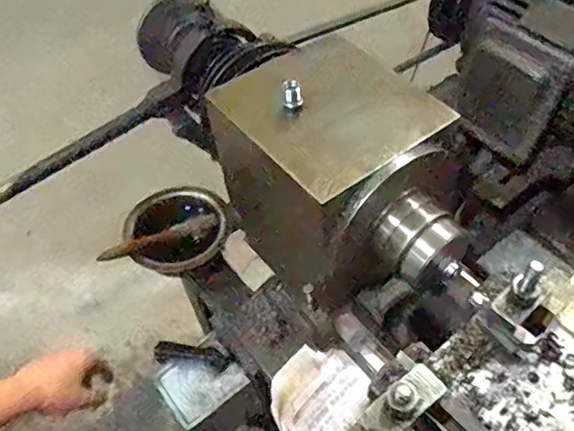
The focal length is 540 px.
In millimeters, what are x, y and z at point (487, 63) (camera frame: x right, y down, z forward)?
(236, -179, 607)

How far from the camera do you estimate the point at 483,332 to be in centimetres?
42.1

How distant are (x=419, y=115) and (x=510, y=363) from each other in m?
0.215

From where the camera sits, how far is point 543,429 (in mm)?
374

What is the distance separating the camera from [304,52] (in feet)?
1.710

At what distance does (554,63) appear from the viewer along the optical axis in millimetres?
548

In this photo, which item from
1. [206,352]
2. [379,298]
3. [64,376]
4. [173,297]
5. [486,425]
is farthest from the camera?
[173,297]

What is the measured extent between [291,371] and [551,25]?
1.622 ft

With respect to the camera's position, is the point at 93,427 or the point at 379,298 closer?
the point at 379,298

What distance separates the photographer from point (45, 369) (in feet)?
1.930

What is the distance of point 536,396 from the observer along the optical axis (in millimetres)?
389

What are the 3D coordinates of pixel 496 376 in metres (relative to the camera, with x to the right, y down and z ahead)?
(0.161, 0.124, 0.401)

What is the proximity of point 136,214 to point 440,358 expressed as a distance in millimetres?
474

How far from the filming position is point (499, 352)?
0.411m

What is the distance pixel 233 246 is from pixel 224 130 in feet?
0.687

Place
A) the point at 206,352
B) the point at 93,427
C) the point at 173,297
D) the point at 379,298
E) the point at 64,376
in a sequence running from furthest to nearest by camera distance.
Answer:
the point at 173,297, the point at 93,427, the point at 206,352, the point at 64,376, the point at 379,298

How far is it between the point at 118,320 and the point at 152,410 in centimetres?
32.3

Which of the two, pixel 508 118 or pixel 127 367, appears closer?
pixel 508 118

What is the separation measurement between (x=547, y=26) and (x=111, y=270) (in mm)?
1280

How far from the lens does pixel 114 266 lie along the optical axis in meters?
1.543

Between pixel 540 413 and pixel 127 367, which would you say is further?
pixel 127 367

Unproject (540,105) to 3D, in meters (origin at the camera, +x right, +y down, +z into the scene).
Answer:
(0.284, -0.123, 0.573)

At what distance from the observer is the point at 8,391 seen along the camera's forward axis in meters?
0.548
